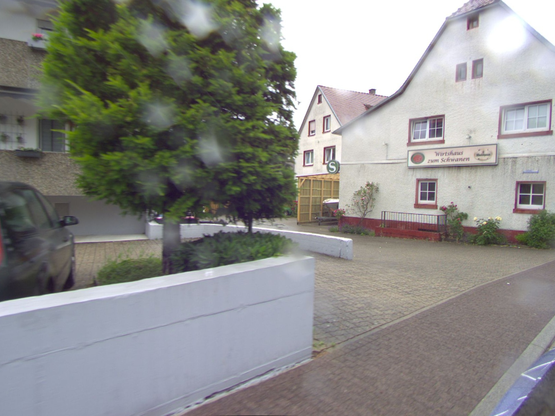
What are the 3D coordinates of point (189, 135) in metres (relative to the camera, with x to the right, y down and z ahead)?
(-0.72, -0.57, 2.77)

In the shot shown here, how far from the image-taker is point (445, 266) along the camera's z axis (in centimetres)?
789

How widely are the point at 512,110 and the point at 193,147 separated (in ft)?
50.7

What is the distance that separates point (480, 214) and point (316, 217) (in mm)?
9419

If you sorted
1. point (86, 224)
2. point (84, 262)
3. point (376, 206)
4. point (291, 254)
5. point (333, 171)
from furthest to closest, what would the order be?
point (333, 171) > point (376, 206) > point (291, 254) > point (84, 262) > point (86, 224)

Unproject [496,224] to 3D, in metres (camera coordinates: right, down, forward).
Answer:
(8.37, 0.61, 13.76)

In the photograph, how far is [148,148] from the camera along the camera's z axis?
263 cm

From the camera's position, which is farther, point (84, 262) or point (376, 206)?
point (376, 206)

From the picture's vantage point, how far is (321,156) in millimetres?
30050

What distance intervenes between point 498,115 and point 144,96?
15.4m

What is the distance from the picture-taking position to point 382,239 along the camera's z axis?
49.5 feet

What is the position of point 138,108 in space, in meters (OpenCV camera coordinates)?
(-1.07, -0.74, 2.57)

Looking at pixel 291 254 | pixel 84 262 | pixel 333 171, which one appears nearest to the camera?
pixel 84 262

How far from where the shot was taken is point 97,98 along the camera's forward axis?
2.64m

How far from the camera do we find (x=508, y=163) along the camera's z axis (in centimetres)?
1391

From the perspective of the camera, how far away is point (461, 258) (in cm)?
954

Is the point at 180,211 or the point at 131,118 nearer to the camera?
the point at 131,118

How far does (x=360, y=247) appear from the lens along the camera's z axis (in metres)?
12.0

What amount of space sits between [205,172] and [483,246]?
41.9ft

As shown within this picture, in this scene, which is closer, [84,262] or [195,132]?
[195,132]

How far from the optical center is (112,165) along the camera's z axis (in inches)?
96.7

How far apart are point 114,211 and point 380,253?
9.03 m

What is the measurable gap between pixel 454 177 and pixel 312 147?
17067mm
